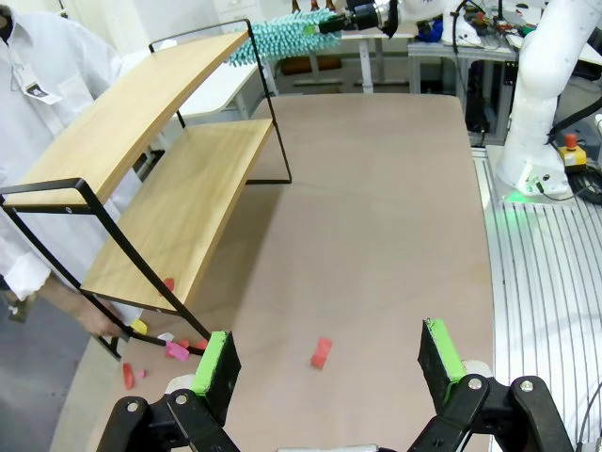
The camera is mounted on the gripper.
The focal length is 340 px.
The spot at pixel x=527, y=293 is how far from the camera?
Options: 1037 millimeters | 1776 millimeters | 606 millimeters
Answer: 606 millimeters
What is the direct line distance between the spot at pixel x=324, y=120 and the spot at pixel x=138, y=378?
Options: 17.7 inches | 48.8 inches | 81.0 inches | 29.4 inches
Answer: 29.4 inches
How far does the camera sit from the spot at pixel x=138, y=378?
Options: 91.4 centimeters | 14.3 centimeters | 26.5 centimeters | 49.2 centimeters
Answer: 49.2 centimeters
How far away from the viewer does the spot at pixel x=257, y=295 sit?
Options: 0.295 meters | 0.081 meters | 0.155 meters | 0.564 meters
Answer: 0.564 meters
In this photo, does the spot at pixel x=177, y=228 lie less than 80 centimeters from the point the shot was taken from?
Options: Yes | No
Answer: Yes
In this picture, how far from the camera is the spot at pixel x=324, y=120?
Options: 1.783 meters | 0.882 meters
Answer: 0.882 meters
